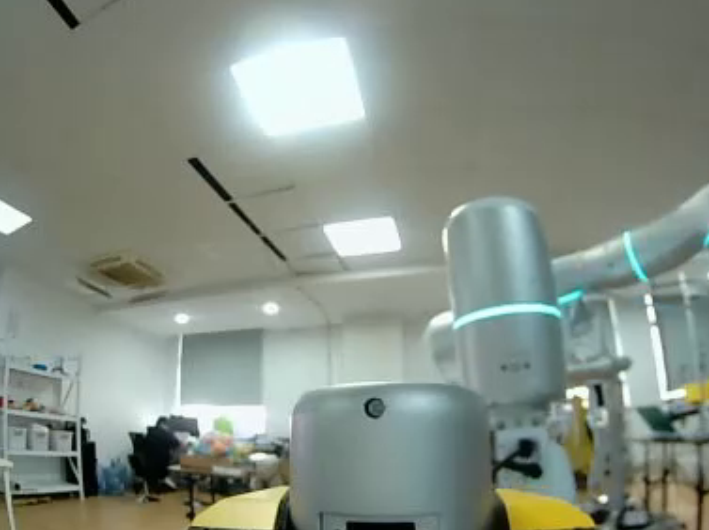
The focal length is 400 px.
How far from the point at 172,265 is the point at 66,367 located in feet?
6.747

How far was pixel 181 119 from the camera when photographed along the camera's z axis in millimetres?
2134

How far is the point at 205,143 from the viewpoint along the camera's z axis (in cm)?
237.2

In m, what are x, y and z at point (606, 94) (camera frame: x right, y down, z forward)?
(1.444, -1.088, 1.885)

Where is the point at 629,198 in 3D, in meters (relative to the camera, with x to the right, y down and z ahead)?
(2.333, -0.670, 2.836)

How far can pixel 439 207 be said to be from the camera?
126.59 inches

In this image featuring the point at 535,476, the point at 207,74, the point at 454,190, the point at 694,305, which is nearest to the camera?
the point at 535,476

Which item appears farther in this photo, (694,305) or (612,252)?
(694,305)

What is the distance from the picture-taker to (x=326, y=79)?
6.228 feet

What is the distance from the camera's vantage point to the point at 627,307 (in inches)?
183.44

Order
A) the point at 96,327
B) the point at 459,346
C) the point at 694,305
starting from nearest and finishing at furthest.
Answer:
1. the point at 459,346
2. the point at 694,305
3. the point at 96,327

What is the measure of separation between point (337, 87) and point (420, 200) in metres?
1.372

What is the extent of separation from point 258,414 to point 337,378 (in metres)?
1.196

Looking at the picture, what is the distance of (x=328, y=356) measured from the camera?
5172 mm

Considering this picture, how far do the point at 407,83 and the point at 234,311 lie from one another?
12.458 ft

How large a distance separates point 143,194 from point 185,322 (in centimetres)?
293.8

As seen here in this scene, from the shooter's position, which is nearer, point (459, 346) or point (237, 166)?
point (459, 346)

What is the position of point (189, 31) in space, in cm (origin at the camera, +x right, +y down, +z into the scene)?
(-82.7, -116.3, 158.5)

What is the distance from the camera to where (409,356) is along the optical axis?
5.017m

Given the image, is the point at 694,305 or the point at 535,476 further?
the point at 694,305

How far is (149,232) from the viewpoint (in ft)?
10.728

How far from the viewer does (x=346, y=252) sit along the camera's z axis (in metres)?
3.891

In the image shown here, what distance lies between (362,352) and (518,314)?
4957 mm
